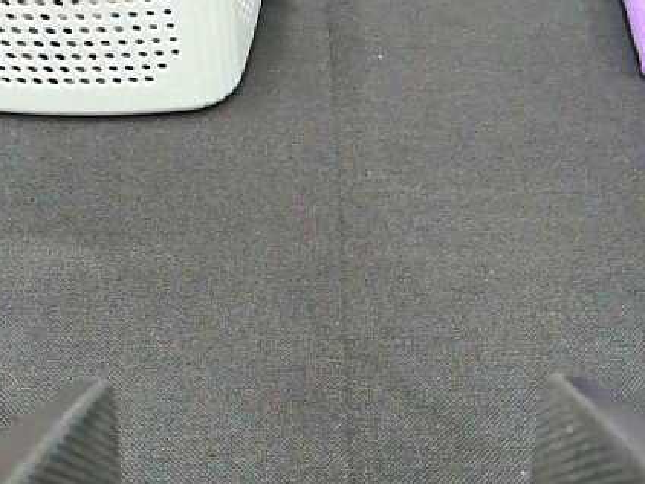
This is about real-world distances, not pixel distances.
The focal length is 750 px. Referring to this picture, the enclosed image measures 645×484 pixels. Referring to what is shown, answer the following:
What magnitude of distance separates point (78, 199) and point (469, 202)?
8.46 inches

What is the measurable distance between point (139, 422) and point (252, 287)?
3.35 inches

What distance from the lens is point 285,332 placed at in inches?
14.35

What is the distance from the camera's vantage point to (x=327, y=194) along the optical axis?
0.419m

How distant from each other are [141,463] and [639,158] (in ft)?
1.047

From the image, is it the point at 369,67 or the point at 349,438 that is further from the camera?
the point at 369,67

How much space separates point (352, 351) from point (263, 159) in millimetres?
135

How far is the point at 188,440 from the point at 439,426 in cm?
11.0

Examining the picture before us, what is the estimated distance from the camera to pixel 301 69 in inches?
19.04

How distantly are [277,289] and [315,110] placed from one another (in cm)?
13.4

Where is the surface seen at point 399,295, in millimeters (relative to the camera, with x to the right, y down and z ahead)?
(39, 27, 378)

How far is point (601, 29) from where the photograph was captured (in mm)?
512

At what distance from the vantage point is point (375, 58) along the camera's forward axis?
0.491 metres

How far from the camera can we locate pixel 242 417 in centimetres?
33.7

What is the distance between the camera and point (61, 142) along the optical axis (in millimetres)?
441

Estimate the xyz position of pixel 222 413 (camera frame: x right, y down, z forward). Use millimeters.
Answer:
(-45, 76, 338)

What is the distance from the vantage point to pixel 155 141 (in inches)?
17.43

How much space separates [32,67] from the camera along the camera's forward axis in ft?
1.392

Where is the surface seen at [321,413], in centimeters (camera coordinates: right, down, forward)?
(0.0, 7.7, 33.9)
